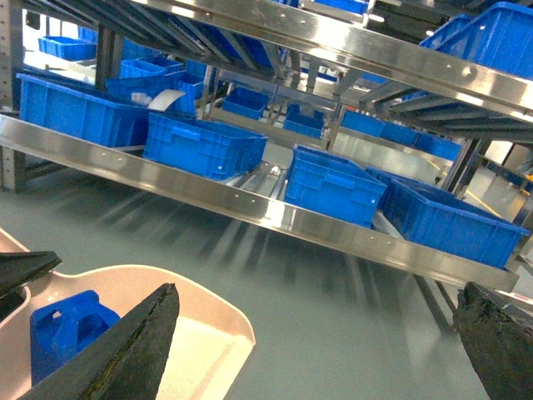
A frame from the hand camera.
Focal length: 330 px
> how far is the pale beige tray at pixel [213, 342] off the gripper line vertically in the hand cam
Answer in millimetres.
Move 182 mm down.
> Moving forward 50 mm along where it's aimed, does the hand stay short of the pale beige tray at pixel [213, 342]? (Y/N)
Y
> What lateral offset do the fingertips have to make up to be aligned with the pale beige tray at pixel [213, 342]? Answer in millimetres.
Probably 64 mm left.
